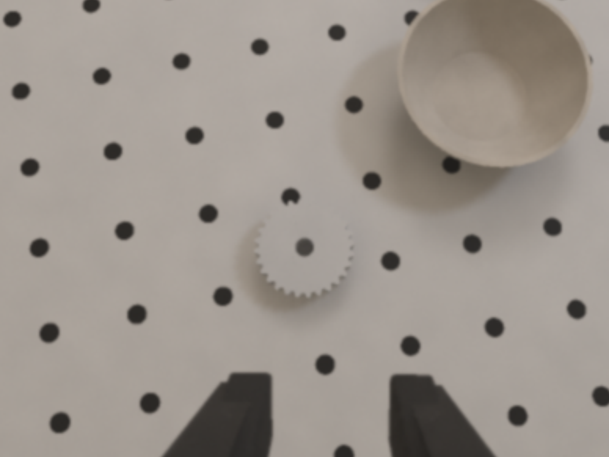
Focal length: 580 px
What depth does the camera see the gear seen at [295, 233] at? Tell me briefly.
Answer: Depth: 13.1 inches.
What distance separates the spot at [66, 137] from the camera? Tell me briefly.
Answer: Maybe 14.2 inches.
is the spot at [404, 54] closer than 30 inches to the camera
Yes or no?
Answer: Yes.
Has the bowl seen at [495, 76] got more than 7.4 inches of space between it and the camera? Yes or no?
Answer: Yes.
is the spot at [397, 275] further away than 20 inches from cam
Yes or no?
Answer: No.
